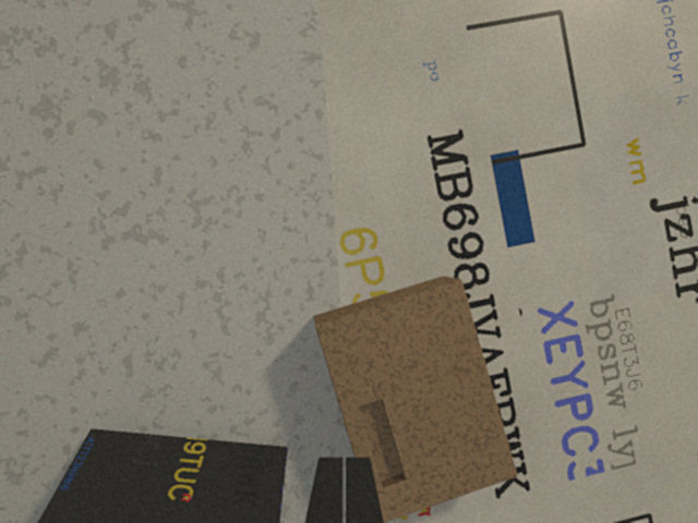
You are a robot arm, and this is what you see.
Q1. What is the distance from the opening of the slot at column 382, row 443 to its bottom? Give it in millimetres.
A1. 6

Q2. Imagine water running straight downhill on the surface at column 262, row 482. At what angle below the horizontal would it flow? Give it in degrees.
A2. 64

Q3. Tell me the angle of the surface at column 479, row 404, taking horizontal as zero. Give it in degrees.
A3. 0

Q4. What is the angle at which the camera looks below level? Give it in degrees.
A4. 85

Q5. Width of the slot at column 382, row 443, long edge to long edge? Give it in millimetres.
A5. 11

